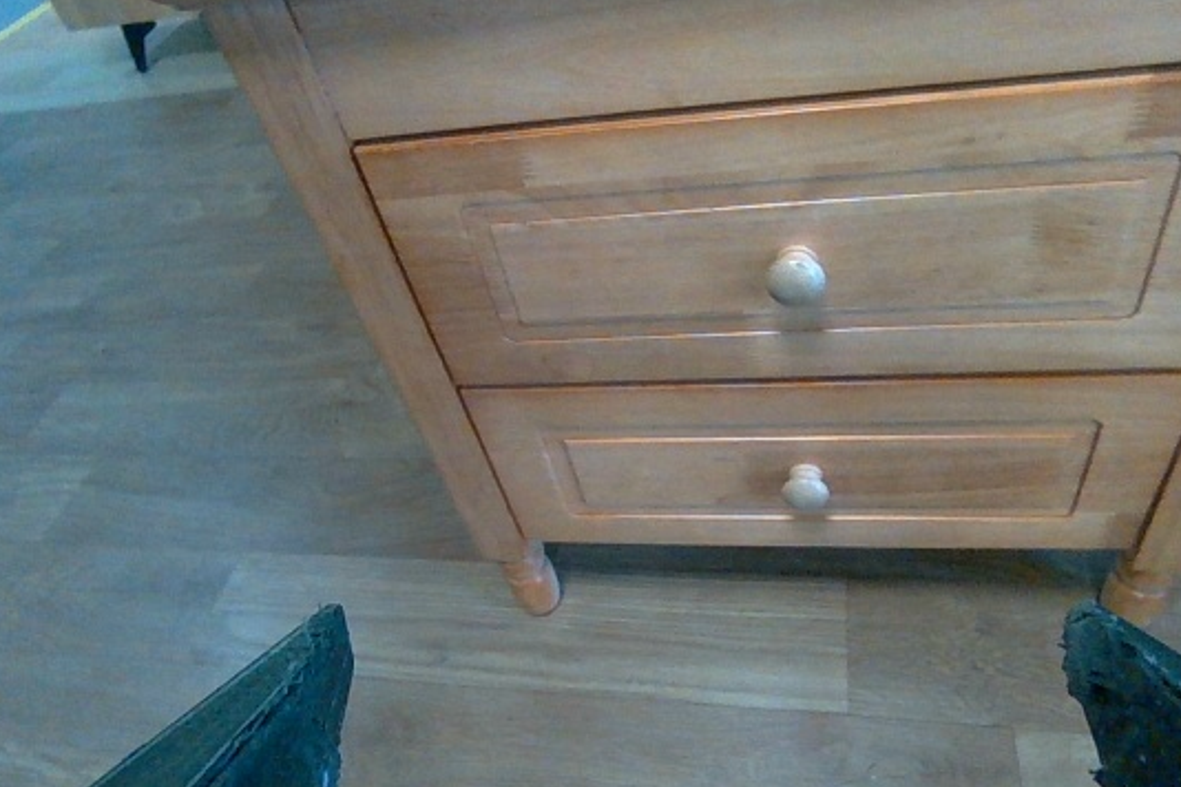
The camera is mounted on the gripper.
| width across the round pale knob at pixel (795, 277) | 23 millimeters |
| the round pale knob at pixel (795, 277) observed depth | 370 millimeters |
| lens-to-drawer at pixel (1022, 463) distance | 466 millimeters |
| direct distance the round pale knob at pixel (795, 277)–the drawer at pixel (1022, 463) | 188 millimeters |
